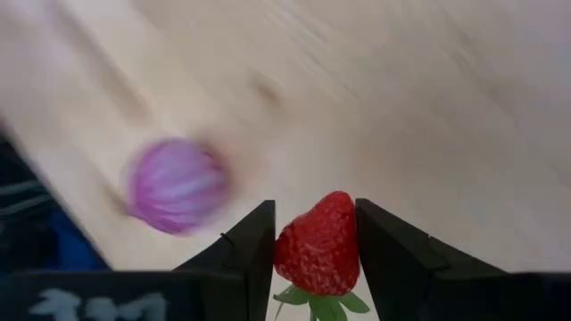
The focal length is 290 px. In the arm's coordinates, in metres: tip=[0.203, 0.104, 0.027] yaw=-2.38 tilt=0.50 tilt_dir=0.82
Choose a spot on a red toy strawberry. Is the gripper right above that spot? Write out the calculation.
Red toy strawberry: at (316, 259)
Spot straight below the gripper: (314, 211)
Gap right in the image ≈ 0.011 m
Gap up in the image ≈ 0.000 m
Image right, in the arm's axes = (cos(yaw), sin(yaw)) = (cos(-2.38), sin(-2.38)) = (-0.724, -0.690)
Image up, in the arm's axes = (-sin(yaw), cos(yaw)) = (0.690, -0.724)
Move = gap right * image right + gap up * image up = 0.011 * (-0.724, -0.690) + 0.000 * (0.690, -0.724) = (-0.008, -0.008) m
Target = tip + move = (0.203, 0.104) + (-0.008, -0.008) = (0.195, 0.096) m
Length of the move = sqrt((-0.008)^2 + (-0.008)^2) = 0.011 m
Lined up (within 0.02 m)? 0.011 < 0.02, so yes
